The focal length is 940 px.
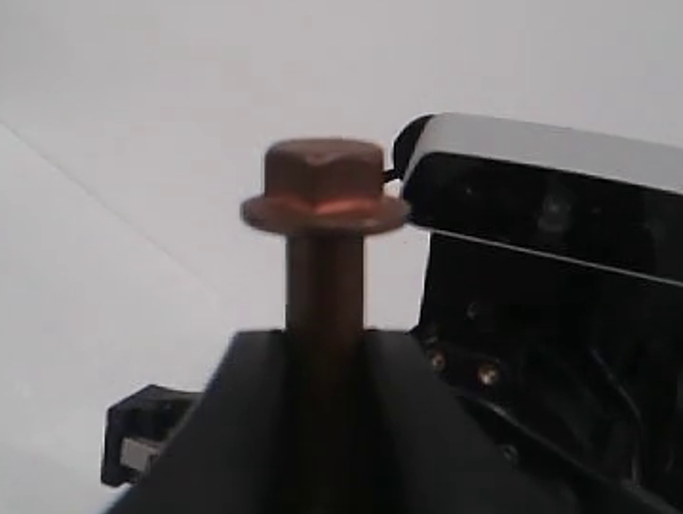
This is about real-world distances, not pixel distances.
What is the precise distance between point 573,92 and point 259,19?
0.26m

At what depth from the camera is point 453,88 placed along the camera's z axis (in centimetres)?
71.7

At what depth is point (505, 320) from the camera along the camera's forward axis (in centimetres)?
23.3

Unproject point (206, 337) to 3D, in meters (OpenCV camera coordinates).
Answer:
(-0.101, 0.060, 0.709)

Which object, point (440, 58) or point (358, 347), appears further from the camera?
point (440, 58)

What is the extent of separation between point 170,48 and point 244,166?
0.12m

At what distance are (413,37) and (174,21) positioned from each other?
204 millimetres

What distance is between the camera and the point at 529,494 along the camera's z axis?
0.272 ft

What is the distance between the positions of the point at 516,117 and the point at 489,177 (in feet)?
1.71

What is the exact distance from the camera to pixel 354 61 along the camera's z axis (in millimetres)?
733

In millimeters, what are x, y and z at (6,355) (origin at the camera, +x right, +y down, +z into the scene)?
(-186, 54, 529)

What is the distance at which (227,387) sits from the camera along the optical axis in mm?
100

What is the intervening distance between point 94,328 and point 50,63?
0.30 metres

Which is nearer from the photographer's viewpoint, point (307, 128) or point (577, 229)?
point (577, 229)

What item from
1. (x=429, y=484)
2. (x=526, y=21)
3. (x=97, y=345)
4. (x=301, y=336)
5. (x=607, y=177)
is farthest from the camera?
(x=526, y=21)

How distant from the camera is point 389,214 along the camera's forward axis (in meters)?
0.10

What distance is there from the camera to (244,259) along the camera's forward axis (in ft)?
2.56

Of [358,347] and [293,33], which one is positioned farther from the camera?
[293,33]

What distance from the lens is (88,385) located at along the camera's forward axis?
0.55 metres

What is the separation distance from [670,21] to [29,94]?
53.4 centimetres

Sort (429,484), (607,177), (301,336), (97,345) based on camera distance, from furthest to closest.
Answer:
(97,345)
(607,177)
(301,336)
(429,484)

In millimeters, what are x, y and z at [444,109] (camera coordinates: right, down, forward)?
(80, -114, 722)

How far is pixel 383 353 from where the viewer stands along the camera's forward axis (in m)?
0.11
